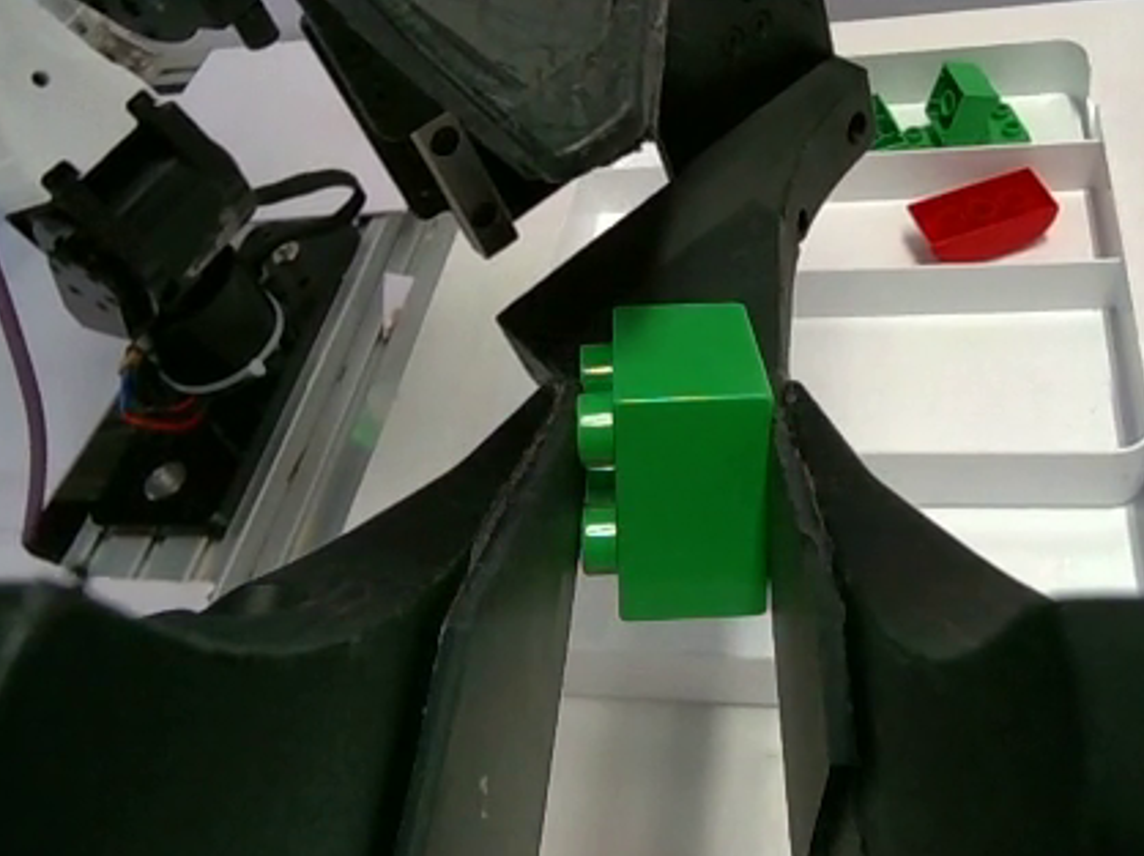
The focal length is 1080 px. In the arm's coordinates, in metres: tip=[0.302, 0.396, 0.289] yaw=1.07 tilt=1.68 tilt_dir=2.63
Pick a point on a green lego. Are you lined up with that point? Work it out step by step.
Green lego: at (677, 408)
Going straight down, the gripper lands at: (678, 405)
Gap right in the picture ≈ 0.003 m
Gap up in the picture ≈ -0.016 m
Picture right, in the arm's axes = (cos(yaw), sin(yaw)) = (cos(1.07), sin(1.07)) = (0.480, 0.877)
Picture up, in the arm's axes = (-sin(yaw), cos(yaw)) = (-0.877, 0.480)
Move = gap right * picture right + gap up * picture up = 0.003 * (0.480, 0.877) + (-0.016) * (-0.877, 0.480) = (0.015, -0.005) m
Goal = tip + move = (0.302, 0.396) + (0.015, -0.005) = (0.317, 0.391) m
Length of the move = sqrt(0.015^2 + (-0.005)^2) = 0.016 m
Lined up (within 0.02 m)? 0.016 < 0.02, so yes
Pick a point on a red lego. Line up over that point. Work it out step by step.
Red lego: at (992, 217)
Going straight down, the gripper lands at: (678, 405)
Gap right in the picture ≈ 0.098 m
Gap up in the picture ≈ 0.288 m
Picture right, in the arm's axes = (cos(yaw), sin(yaw)) = (cos(1.07), sin(1.07)) = (0.480, 0.877)
Picture up, in the arm's axes = (-sin(yaw), cos(yaw)) = (-0.877, 0.480)
Move = gap right * picture right + gap up * picture up = 0.098 * (0.480, 0.877) + 0.288 * (-0.877, 0.480) = (-0.206, 0.224) m
Goal = tip + move = (0.302, 0.396) + (-0.206, 0.224) = (0.096, 0.620) m
Length of the move = sqrt((-0.206)^2 + 0.224^2) = 0.304 m
Lined up already (within 0.02 m)? 0.304 >= 0.02, so no
